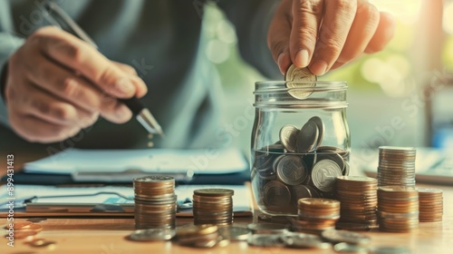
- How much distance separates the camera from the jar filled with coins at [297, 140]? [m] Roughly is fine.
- ~0.63 meters
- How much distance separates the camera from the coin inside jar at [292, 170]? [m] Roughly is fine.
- ~0.61 meters
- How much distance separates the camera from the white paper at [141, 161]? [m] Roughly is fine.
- ~0.81 meters
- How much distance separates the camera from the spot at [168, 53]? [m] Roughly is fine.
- ~1.10 meters
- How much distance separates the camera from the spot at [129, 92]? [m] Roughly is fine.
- ~0.69 meters
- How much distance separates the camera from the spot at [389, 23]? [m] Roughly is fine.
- ~0.74 meters
